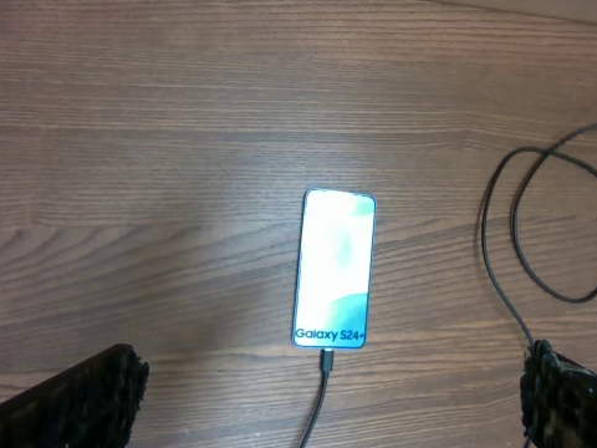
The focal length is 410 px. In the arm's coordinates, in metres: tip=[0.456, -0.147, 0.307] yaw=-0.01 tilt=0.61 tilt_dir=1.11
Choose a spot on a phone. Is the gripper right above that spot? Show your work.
Phone: at (338, 223)
Going straight down, the gripper lands at: (242, 286)
Offset right in the picture ≈ 0.094 m
Offset up in the picture ≈ 0.064 m
Picture right, in the arm's axes = (cos(yaw), sin(yaw)) = (cos(-0.01), sin(-0.01)) = (1.000, -0.010)
Picture up, in the arm's axes = (-sin(yaw), cos(yaw)) = (0.010, 1.000)
Move = offset right * picture right + offset up * picture up = 0.094 * (1.000, -0.010) + 0.064 * (0.010, 1.000) = (0.095, 0.063) m
Target = tip + move = (0.456, -0.147) + (0.095, 0.063) = (0.551, -0.084) m
Length of the move = sqrt(0.095^2 + 0.063^2) = 0.114 m
Lined up (within 0.02 m)? 0.114 >= 0.02, so no
